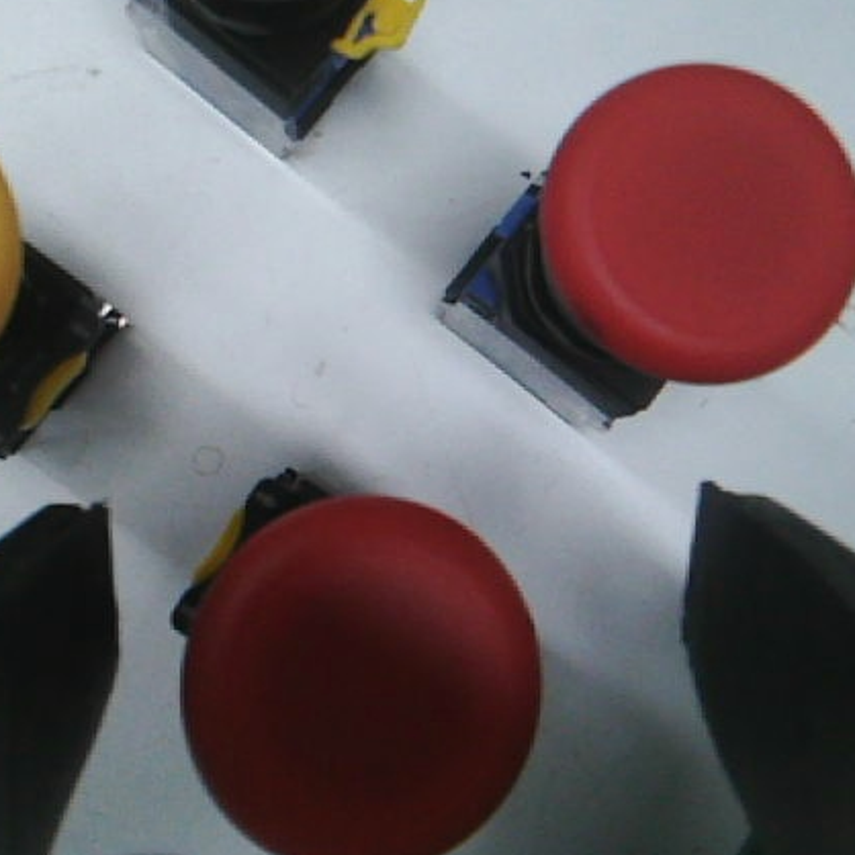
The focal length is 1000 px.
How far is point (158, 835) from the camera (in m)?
0.171
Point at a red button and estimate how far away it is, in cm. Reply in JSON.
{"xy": [704, 215], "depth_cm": 11.7}
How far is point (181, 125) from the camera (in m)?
0.188
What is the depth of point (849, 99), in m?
0.208
